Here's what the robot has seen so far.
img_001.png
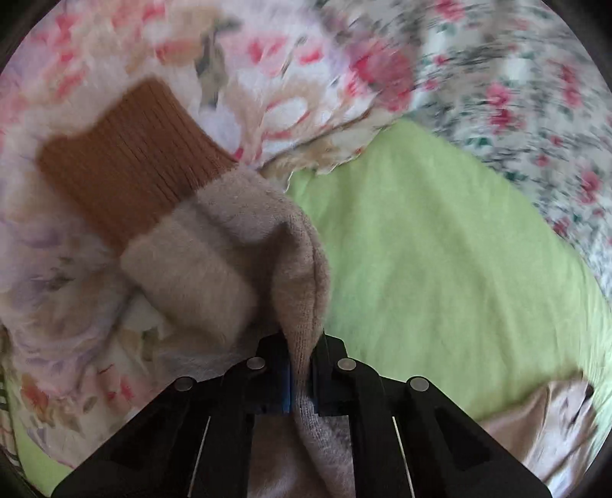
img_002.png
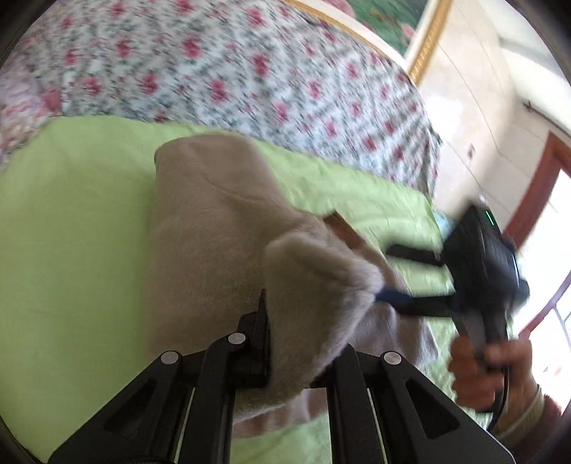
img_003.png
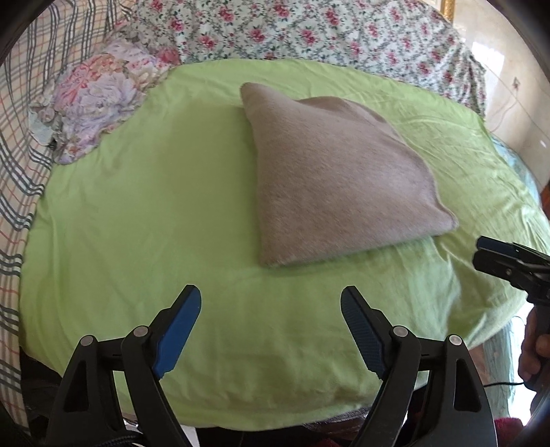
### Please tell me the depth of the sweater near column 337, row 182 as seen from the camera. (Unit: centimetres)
Looks like 18.9 cm.

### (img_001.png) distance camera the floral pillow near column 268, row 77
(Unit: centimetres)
The camera is 11.2 cm from the floral pillow near column 268, row 77.

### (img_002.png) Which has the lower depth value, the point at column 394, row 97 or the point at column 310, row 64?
The nearer one is the point at column 310, row 64.

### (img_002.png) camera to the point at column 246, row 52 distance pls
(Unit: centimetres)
Looks like 30.4 cm.

